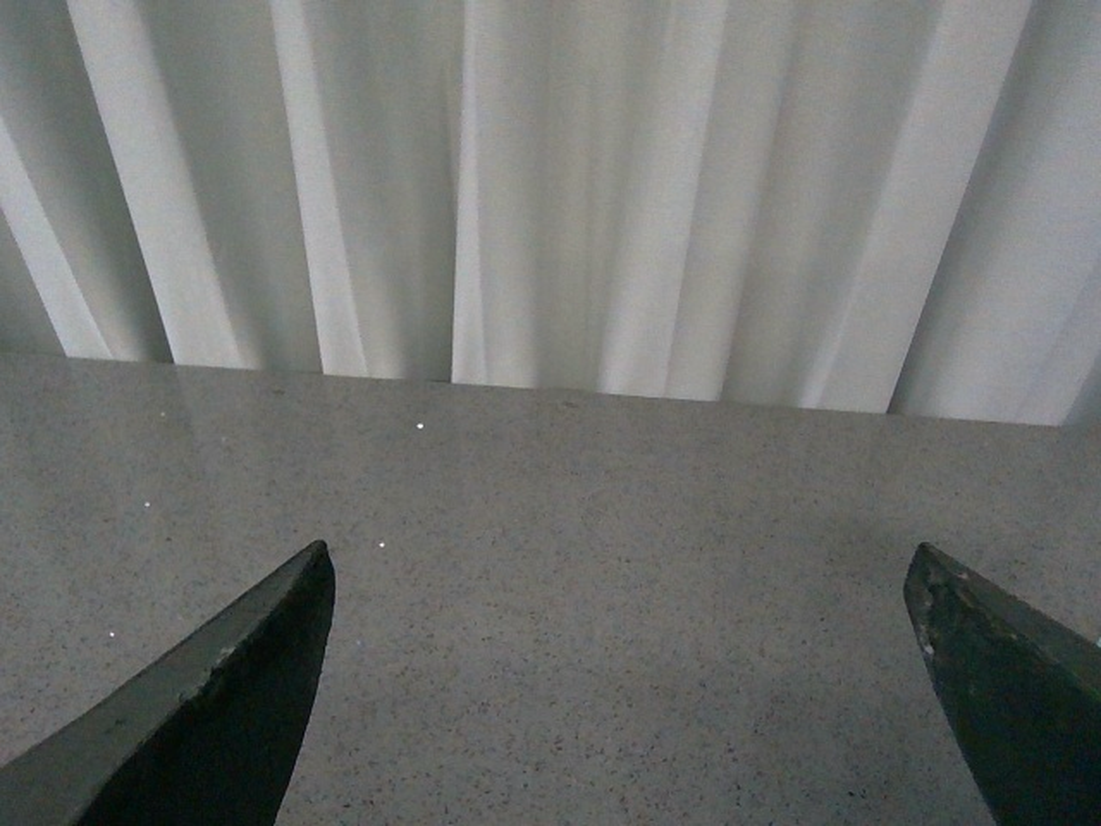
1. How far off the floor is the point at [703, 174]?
222 millimeters.
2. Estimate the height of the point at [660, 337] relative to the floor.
72 millimeters.
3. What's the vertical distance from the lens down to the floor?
337 millimeters.
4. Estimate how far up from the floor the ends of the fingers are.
266 millimeters.
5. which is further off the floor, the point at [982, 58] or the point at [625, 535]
The point at [982, 58].
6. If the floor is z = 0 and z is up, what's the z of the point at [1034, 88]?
295 millimeters.
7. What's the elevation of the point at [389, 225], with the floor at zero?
159 millimeters.
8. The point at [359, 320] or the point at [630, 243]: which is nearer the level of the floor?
The point at [359, 320].
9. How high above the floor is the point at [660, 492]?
0 millimeters.
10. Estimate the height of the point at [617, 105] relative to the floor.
266 millimeters.
